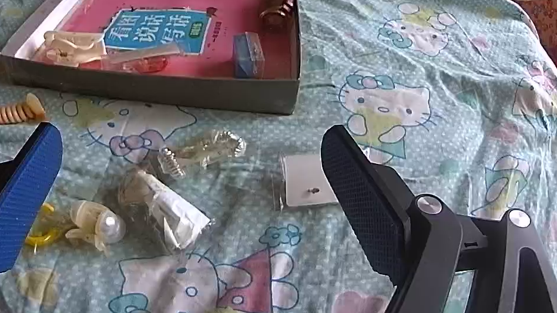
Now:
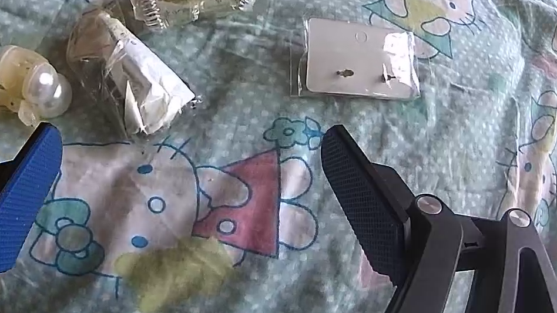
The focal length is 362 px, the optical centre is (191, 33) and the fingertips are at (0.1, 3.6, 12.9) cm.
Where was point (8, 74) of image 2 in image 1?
[83, 219]
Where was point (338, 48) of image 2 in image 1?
[308, 174]
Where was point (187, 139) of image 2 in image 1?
[208, 248]
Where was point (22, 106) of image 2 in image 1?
[95, 239]
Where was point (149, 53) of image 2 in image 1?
[176, 196]
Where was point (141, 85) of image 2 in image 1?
[173, 219]
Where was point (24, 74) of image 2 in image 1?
[95, 219]
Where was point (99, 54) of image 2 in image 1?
[142, 201]
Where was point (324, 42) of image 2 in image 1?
[298, 171]
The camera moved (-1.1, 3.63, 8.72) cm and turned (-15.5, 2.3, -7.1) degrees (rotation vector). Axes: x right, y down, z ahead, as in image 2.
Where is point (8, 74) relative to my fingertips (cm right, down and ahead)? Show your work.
In image 1: (83, 219)
Lens distortion: too large to triangulate
Depth ≈ 14.5 cm
Right of the camera ≈ -8.1 cm
Down from the camera ≈ 1.8 cm
From the fingertips = (right, down, depth) − fingertips = (-8.1, 1.8, 14.5) − (0.1, 3.6, 12.9) = (-8.2, -1.8, 1.6) cm
If I closed now, would that point be between the fingertips? no
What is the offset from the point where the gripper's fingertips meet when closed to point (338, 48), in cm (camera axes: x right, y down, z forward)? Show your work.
In image 1: (308, 174)
Lens distortion: significant, but it mostly cancels in the depth
Corrected for the turn = (308, 174) rotated by (15.5, -2.3, 7.1) degrees = (274, 80)
Parallax in x = 274 − 338 = -64 px
Pixels from centre = 274 − 191 = 83 px
Depth = (focal length × move right − pixels from centre × move ahead) / parallax = (362 × (-1.1) − 83 × 8.72) / (-64) = (-398.2 − 723.76) / (-64) = -1121.96 / (-64) = 17.5 cm
Right of the camera ≈ 7.5 cm
Down from the camera ≈ 0.8 cm
From the fingertips = (right, down, depth) − fingertips = (7.5, 0.8, 17.5) − (0.1, 3.6, 12.9) = (7.4, -2.8, 4.6) cm
If I closed now, would that point be between the fingertips? no
